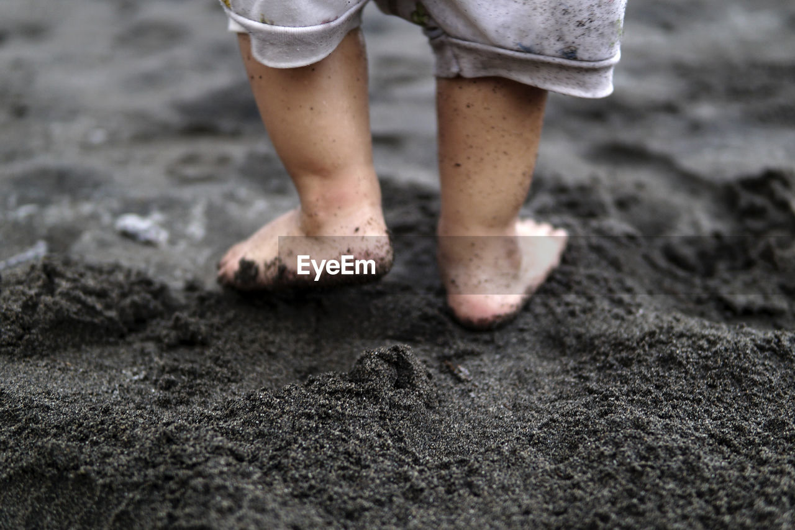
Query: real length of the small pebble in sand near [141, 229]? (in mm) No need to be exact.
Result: 42 mm
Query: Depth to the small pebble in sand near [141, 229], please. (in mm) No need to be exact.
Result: 692 mm
